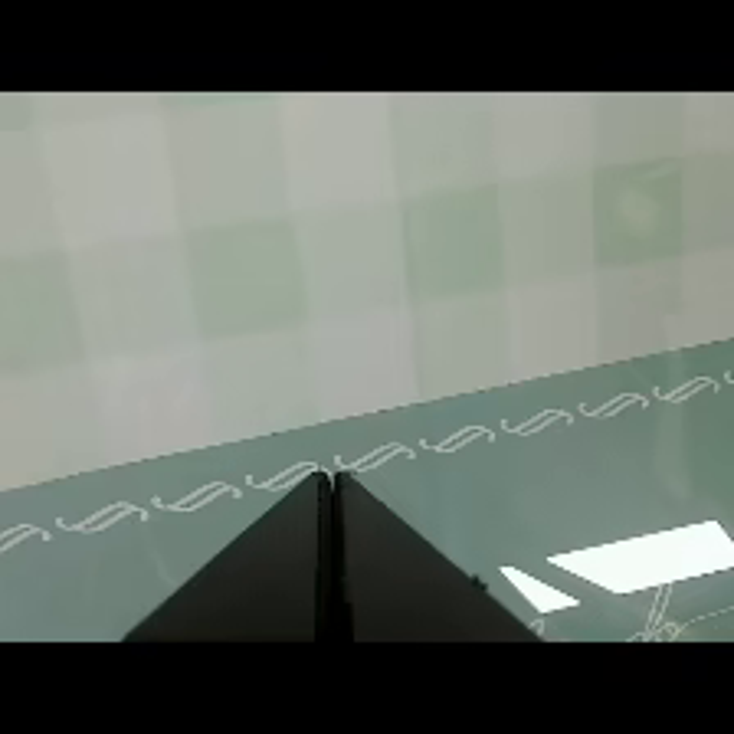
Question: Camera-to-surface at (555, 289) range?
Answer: 308 mm

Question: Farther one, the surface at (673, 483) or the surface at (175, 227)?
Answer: the surface at (673, 483)

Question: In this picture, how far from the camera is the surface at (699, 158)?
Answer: 310 mm

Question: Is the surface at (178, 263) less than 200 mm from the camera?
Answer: no

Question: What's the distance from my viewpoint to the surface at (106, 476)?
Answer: 284 mm

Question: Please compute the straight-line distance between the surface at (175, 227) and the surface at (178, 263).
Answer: 12 mm

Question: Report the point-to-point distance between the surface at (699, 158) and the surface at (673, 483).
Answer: 137 mm

